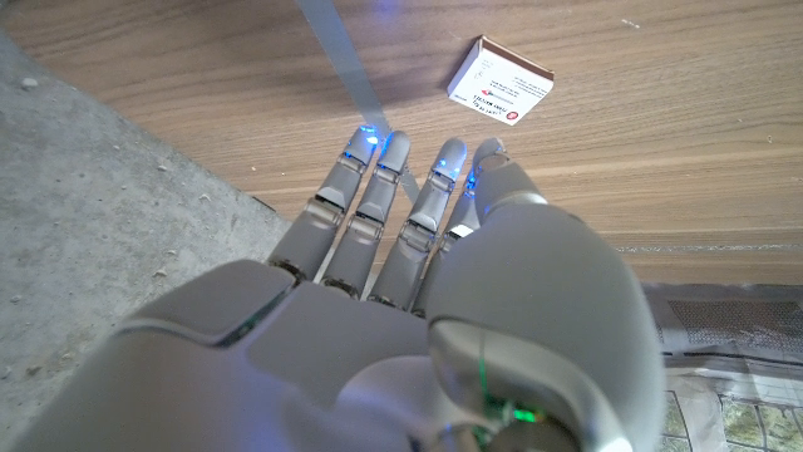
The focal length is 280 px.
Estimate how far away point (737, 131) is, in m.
0.208
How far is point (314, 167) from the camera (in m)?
0.295
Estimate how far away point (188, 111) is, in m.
0.229
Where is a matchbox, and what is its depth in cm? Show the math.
Location: (501, 80)
Endpoints: (461, 64), (536, 104)
Size in pixels = sqrt((536 - 461)^2 + (104 - 64)^2) = 85 px
True size: about 5.7 cm
Distance = focal length * true size / size in pixels = 280 * 5.7 / 85 = 18.8 cm
